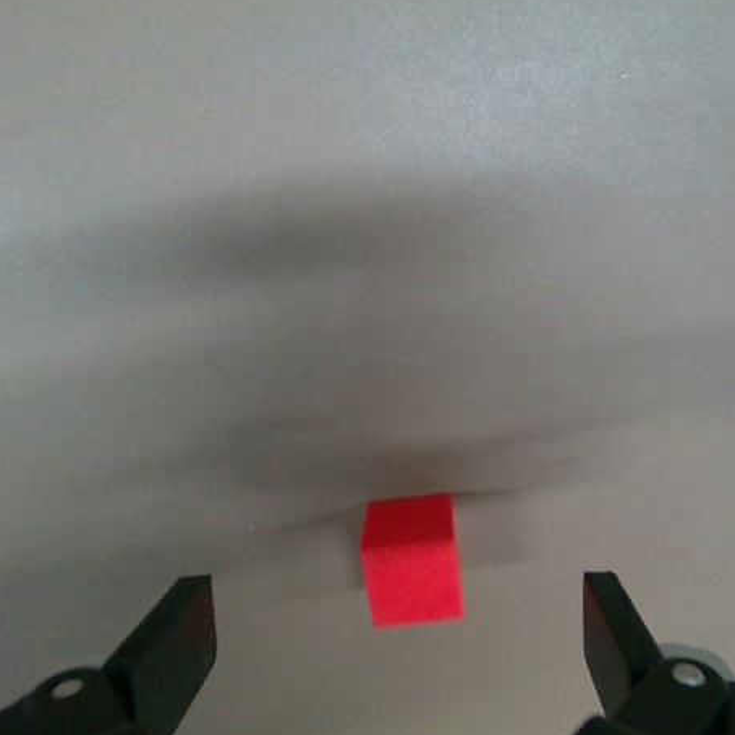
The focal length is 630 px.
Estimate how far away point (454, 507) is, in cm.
25.9
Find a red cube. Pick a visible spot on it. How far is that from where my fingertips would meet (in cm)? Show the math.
Where the fingertips would meet: at (399, 583), depth ~ 16.4 cm
Red cube: at (410, 560), depth ~ 22.8 cm
Ahead = object depth - fingertip depth = 22.8 - 16.4 = 6.4 cm
Right of the fingertips ~ 0.0 cm
Down from the fingertips ~ 1.5 cm
Total distance = sqrt(ahead**2 + right**2 + down**2) = sqrt(6.4**2 + 0.0**2 + 1.5**2) = 6.6 cm
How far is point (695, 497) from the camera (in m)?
0.259
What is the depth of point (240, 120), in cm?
21.3
